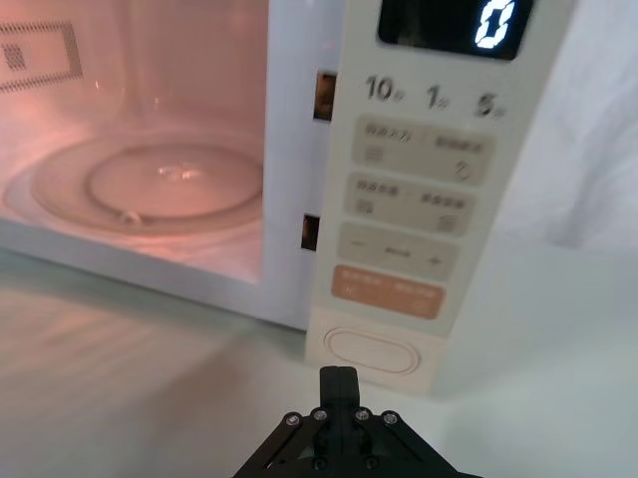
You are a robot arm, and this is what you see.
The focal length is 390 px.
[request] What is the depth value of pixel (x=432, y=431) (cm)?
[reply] 25.3 centimetres
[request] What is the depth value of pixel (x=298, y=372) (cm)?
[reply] 27.2 centimetres
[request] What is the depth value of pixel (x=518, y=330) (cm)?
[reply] 34.8 centimetres
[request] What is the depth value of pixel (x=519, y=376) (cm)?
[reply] 30.2 centimetres
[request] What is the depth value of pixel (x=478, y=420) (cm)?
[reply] 26.4 centimetres
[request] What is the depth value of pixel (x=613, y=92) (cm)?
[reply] 43.9 centimetres
